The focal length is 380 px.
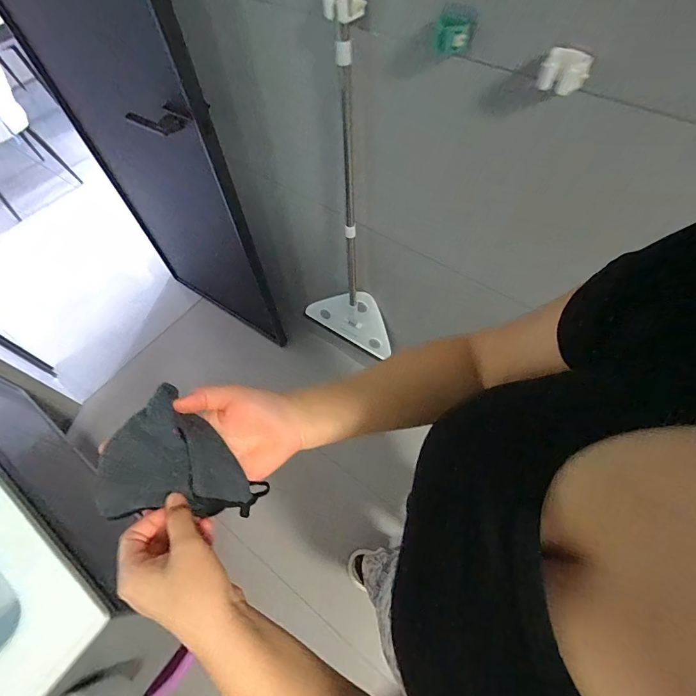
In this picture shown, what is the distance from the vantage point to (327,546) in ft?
4.414

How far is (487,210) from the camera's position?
0.713m

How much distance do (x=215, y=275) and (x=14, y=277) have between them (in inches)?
49.66

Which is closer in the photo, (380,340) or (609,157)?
(609,157)

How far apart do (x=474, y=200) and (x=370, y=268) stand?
416 mm

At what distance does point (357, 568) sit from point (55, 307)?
2.229 m

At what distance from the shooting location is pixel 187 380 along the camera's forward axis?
1.687 meters

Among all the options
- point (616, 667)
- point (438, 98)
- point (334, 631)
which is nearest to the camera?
point (616, 667)

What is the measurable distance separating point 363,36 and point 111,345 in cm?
238.5

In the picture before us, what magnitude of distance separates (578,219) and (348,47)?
47.6cm

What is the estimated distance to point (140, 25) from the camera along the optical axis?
0.889m

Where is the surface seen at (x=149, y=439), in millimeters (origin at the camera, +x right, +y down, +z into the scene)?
(-164, 75, 311)

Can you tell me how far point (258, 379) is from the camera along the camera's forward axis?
5.776ft

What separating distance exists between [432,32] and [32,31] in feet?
3.824

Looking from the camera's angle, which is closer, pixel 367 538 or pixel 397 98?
pixel 397 98

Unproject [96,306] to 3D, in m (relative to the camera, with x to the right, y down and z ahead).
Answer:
(-1.585, -0.260, 2.374)

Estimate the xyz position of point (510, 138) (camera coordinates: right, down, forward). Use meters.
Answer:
(0.258, -0.332, 0.595)

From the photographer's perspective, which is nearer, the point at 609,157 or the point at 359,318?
the point at 609,157

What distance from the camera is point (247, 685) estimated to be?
0.263m

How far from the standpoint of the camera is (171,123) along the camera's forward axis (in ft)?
3.017

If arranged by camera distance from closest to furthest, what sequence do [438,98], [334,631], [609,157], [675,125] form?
[675,125], [609,157], [438,98], [334,631]

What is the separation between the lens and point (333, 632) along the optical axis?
1.229 metres

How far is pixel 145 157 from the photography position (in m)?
1.311
